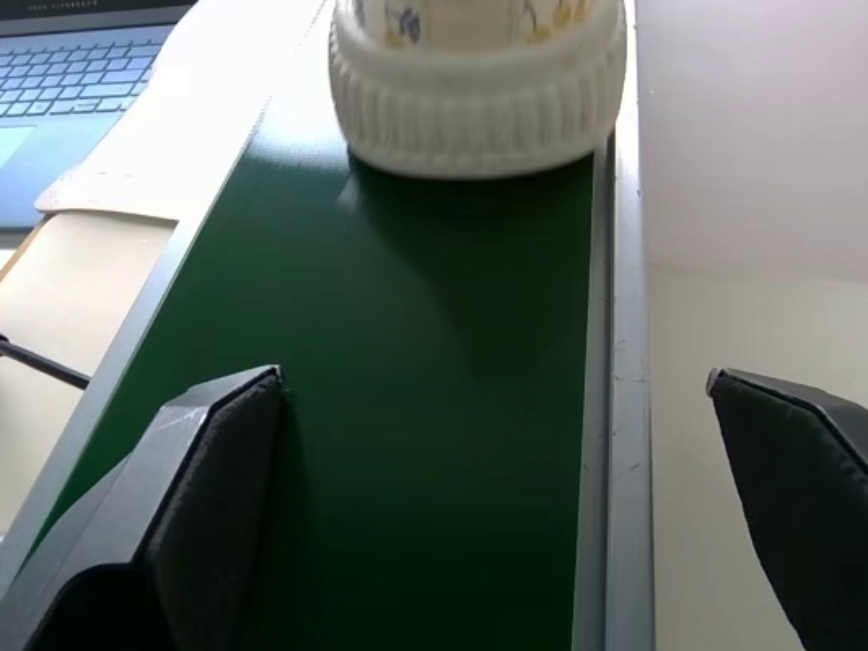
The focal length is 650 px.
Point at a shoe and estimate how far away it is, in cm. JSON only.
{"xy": [471, 70], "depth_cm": 11.6}
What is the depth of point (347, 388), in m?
0.106
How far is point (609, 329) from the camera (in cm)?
10.8
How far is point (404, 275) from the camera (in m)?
0.117
